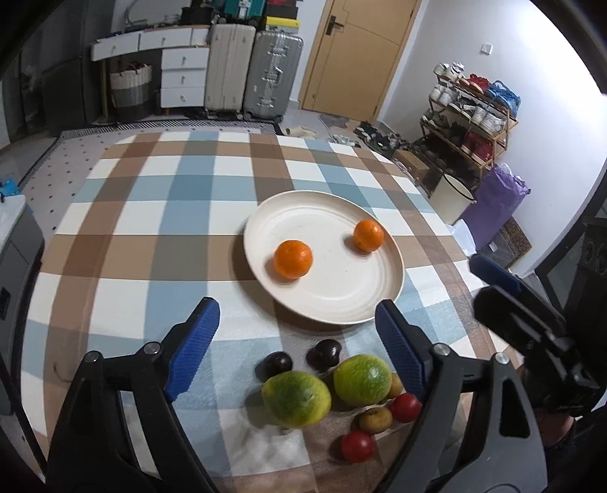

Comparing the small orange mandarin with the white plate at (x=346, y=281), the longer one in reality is the white plate.
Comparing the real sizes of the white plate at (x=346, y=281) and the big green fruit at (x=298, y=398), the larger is the white plate.
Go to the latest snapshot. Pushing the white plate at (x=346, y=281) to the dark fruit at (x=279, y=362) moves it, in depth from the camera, closer
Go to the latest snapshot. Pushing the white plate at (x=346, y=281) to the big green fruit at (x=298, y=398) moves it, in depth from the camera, closer
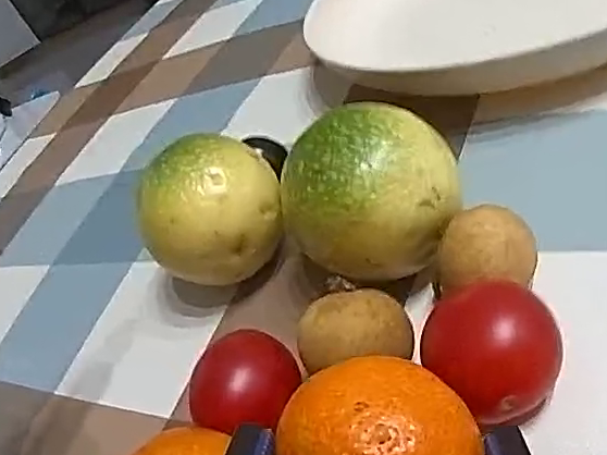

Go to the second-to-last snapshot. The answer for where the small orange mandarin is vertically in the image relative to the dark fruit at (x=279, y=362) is up.
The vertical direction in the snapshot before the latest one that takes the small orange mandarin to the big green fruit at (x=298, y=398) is down.
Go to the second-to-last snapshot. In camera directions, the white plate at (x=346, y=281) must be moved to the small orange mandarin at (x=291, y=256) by 6 centimetres to the left, 3 centimetres up and 4 centimetres back.
